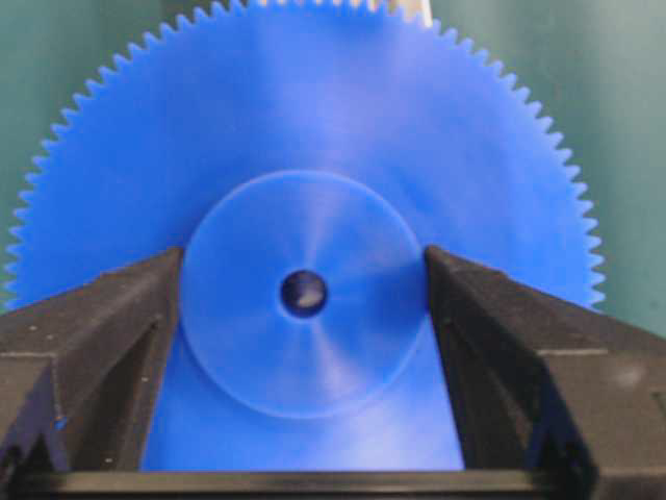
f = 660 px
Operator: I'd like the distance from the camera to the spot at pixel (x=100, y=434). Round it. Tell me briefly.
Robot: Roughly 12 cm.
